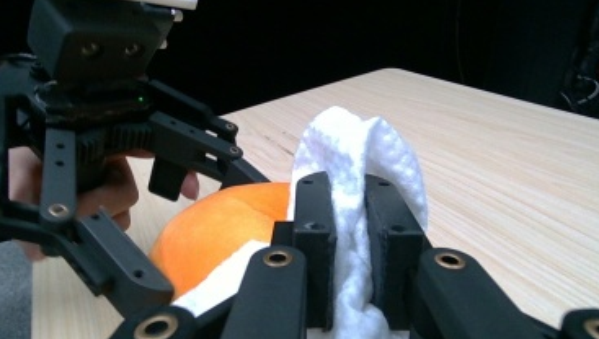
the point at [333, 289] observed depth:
80 millimeters
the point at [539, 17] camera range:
1380 millimeters
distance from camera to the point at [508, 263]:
248 millimeters
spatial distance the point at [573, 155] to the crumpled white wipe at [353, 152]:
383 millimeters
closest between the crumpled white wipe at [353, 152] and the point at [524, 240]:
the crumpled white wipe at [353, 152]
